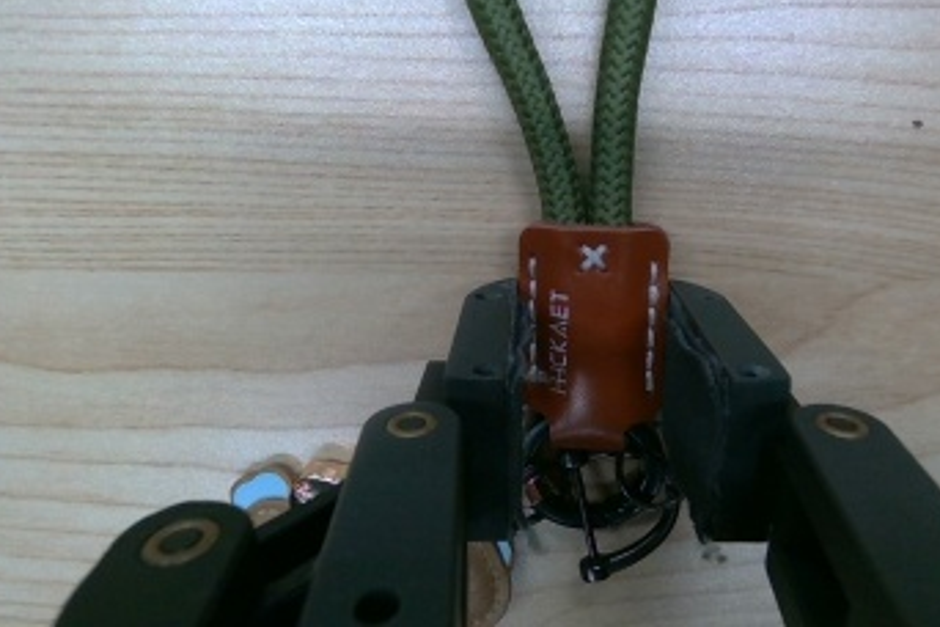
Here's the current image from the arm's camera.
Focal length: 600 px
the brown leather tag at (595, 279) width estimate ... 1.8 cm
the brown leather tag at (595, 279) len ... 3.2 cm
